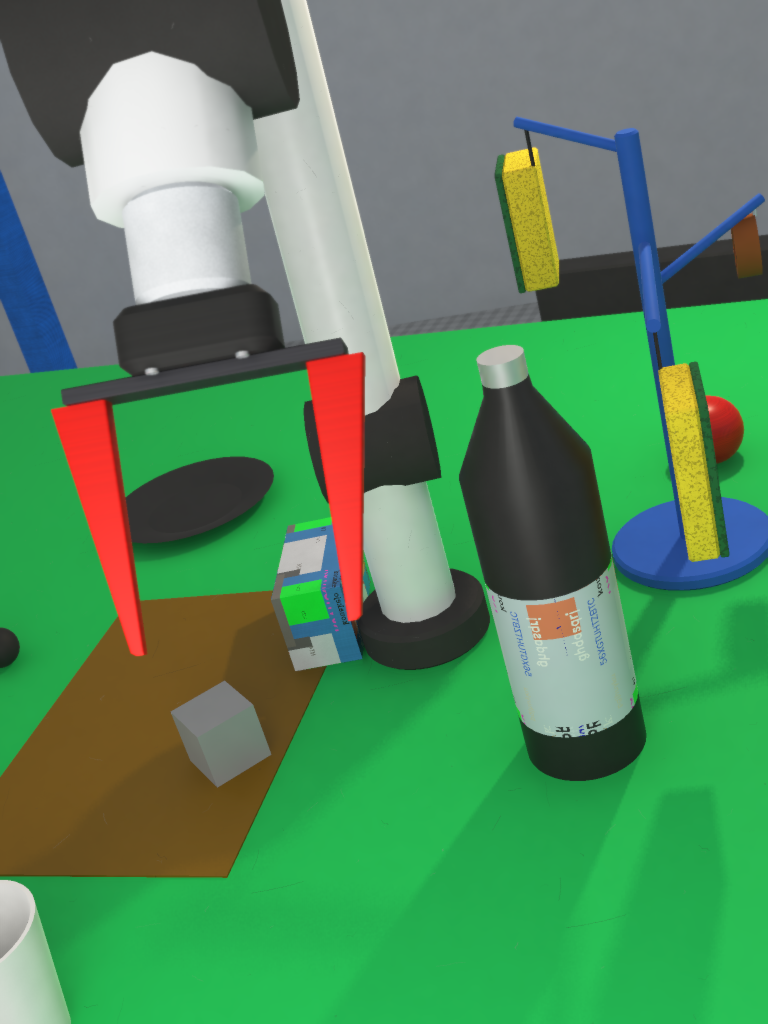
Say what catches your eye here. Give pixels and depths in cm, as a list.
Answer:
- bottle (550, 578): 82.7 cm
- plate (196, 498): 148.1 cm

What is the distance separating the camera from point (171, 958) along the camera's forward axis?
85.5 cm

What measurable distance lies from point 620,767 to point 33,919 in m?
0.406

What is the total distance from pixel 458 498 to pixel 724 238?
3.230 metres

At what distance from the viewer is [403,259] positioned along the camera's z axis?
4533mm

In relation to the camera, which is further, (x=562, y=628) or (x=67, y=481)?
(x=67, y=481)

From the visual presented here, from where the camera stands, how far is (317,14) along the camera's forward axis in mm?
4170

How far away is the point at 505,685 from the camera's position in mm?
1026

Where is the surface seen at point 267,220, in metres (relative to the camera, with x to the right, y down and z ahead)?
(-0.416, -1.041, 4.571)

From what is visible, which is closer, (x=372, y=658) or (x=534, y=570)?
(x=534, y=570)

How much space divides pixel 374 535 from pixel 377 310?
0.601 feet

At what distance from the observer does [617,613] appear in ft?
2.847

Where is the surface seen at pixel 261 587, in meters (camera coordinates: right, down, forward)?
(-0.121, 0.075, 1.267)

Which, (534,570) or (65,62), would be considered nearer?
(65,62)

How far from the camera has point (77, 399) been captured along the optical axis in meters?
0.474

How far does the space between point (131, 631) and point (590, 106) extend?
397.1 centimetres

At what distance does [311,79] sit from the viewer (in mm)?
930

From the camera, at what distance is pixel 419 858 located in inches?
34.59
